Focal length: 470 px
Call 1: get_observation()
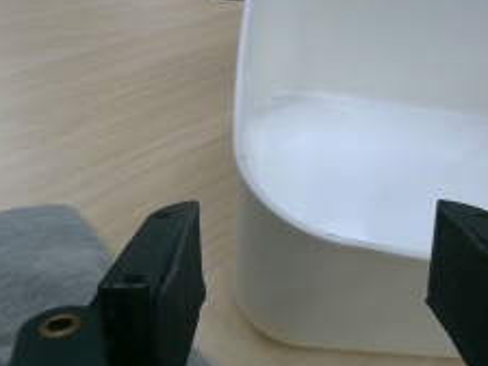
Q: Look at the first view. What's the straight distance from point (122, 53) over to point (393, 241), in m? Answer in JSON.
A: {"value_m": 0.226}
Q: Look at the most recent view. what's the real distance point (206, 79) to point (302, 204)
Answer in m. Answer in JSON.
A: {"value_m": 0.124}
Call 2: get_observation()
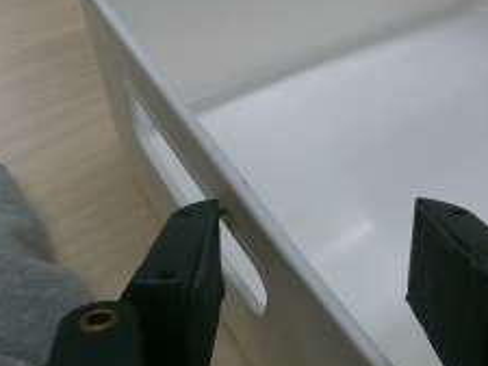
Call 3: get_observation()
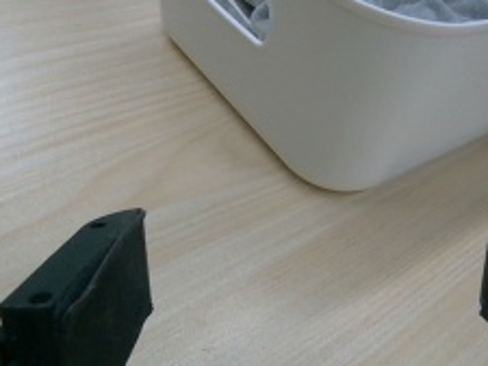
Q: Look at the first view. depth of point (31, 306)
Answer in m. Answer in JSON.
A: {"value_m": 0.184}
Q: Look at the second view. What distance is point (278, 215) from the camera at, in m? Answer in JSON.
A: {"value_m": 0.201}
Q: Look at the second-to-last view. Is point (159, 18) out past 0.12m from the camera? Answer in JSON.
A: {"value": true}
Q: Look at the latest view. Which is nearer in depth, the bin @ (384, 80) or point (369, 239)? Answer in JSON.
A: {"value": "bin @ (384, 80)"}
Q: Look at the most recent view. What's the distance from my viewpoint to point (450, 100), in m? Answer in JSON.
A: {"value_m": 0.188}
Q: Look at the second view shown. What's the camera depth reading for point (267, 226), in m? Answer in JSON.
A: {"value_m": 0.082}
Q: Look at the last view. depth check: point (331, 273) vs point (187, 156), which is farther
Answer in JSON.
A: {"value": "point (187, 156)"}
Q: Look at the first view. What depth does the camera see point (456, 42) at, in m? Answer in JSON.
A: {"value_m": 0.293}
